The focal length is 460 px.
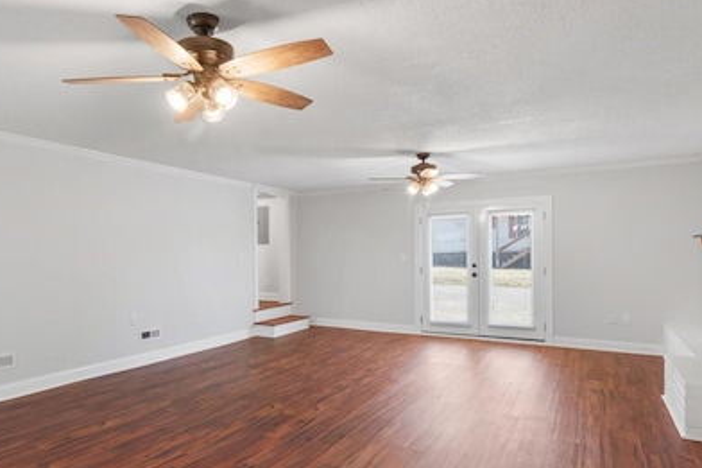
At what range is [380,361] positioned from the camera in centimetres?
576

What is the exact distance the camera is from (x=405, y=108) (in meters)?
3.74

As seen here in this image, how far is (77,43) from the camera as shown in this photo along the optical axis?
2.30 meters

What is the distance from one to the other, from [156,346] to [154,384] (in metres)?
1.16

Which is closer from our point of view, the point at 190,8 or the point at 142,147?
the point at 190,8

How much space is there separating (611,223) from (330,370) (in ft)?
14.0

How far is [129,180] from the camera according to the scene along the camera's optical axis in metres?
5.30

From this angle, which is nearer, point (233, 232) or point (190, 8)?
point (190, 8)

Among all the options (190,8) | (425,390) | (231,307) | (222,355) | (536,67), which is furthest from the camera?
(231,307)

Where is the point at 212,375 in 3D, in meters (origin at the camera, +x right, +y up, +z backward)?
(-1.61, -1.62, -4.92)

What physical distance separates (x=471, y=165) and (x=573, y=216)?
5.63 ft

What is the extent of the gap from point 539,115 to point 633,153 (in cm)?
244

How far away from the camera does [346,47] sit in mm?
2586

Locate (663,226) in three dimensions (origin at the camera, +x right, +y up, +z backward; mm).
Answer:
(3877, 47, -6452)

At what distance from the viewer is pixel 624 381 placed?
16.7ft

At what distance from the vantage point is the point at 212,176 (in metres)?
6.62

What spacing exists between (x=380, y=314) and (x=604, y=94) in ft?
16.8

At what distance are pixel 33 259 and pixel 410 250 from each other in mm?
5497

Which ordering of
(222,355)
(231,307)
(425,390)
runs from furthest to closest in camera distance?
1. (231,307)
2. (222,355)
3. (425,390)

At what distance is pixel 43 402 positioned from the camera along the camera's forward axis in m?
3.81

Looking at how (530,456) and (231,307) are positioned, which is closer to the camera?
(530,456)

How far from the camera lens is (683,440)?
3515 millimetres

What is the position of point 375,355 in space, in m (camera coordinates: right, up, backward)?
(0.27, -1.64, -6.07)
